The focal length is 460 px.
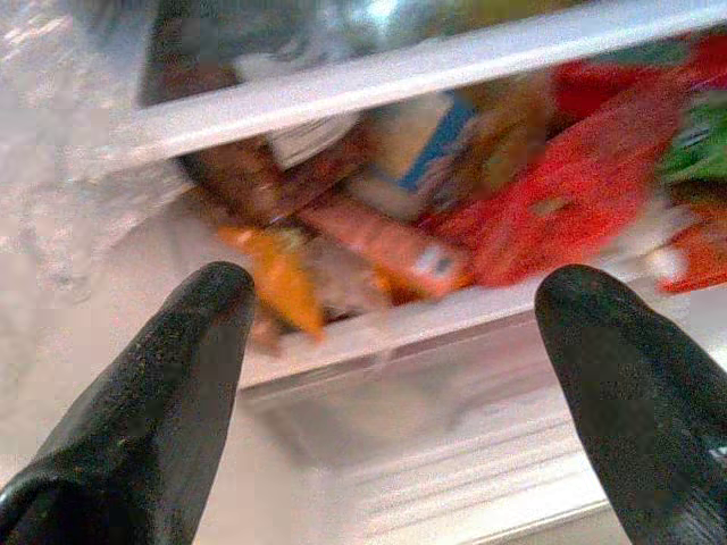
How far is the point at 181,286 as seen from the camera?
0.303 ft

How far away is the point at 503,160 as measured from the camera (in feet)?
1.167

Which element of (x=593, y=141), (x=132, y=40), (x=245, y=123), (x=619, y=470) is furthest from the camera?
(x=593, y=141)

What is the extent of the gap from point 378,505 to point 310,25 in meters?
0.518

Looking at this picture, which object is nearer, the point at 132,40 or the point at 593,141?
the point at 132,40

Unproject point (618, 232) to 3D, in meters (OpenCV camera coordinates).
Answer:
(0.190, -0.031, 0.350)

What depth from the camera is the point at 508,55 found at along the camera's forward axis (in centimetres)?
20.9

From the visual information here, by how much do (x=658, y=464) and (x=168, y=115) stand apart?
199 millimetres

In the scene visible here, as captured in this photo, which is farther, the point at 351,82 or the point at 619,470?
the point at 351,82

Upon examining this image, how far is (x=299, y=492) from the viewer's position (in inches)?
21.61

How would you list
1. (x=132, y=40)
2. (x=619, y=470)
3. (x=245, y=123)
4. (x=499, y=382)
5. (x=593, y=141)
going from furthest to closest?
(x=499, y=382) → (x=593, y=141) → (x=132, y=40) → (x=245, y=123) → (x=619, y=470)

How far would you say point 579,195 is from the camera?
33.8 centimetres

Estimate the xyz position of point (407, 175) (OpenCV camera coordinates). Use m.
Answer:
(0.031, -0.077, 0.368)

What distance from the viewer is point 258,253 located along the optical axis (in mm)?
337

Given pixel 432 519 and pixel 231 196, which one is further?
pixel 432 519

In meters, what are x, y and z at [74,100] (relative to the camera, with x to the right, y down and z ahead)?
(-0.106, -0.062, 0.167)

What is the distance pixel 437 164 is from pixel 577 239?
0.120 m

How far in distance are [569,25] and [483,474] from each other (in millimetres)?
512

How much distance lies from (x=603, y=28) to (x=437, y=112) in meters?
0.139

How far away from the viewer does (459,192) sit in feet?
1.241

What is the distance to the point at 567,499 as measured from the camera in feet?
1.785

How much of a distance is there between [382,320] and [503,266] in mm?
107

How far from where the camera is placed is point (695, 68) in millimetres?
321
